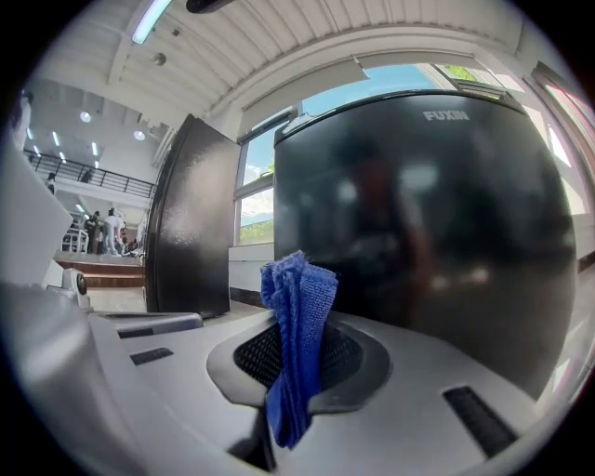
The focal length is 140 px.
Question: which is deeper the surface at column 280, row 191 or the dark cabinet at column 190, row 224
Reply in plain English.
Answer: It would be the dark cabinet at column 190, row 224.

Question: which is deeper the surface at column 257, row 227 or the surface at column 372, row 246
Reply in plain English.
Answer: It would be the surface at column 257, row 227.

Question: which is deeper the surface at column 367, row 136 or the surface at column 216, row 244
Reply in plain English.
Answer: It would be the surface at column 216, row 244.

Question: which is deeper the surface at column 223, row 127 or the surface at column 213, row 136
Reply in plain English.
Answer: It would be the surface at column 223, row 127.

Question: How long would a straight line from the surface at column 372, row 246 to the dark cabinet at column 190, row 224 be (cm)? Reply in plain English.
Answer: ~73.6 centimeters

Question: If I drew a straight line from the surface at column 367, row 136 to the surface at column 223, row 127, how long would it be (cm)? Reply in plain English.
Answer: That's roughly 219.4 centimeters.

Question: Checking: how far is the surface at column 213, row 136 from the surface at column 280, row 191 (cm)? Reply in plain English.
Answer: Around 88.1 centimeters, point to point.

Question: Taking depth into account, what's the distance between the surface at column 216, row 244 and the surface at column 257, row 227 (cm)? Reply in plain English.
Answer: Estimated: 73.6 centimeters.

